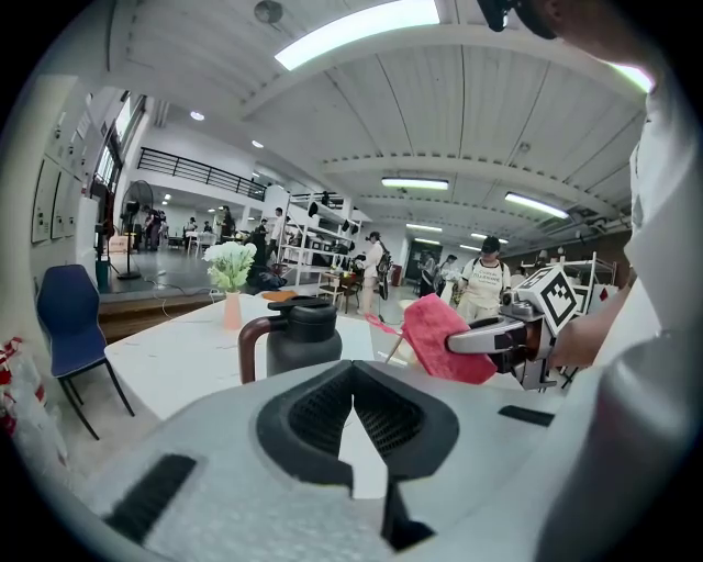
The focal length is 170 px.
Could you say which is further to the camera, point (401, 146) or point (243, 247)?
point (401, 146)

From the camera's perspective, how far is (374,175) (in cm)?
326.4

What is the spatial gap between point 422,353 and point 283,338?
19.7 cm

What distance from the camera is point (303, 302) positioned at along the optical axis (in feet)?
0.87

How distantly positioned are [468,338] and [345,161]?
364.1 cm

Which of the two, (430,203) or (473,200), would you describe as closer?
(473,200)

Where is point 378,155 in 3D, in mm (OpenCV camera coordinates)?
(484, -2212, 2528)

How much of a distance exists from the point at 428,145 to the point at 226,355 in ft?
10.10

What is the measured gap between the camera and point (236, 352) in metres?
0.38

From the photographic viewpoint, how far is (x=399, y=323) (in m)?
2.89

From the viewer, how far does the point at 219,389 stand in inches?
9.86

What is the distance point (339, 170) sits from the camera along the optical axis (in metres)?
3.02

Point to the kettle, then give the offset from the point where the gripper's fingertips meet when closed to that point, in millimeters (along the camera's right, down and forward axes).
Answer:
[297, 336], offset (-87, 31, 120)

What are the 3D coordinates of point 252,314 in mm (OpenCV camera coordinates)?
(-413, 148, 623)

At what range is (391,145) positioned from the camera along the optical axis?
2166mm

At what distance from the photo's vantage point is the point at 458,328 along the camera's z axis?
0.20 metres

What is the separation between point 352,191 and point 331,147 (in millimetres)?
1862

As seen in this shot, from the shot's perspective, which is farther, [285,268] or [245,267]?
[285,268]
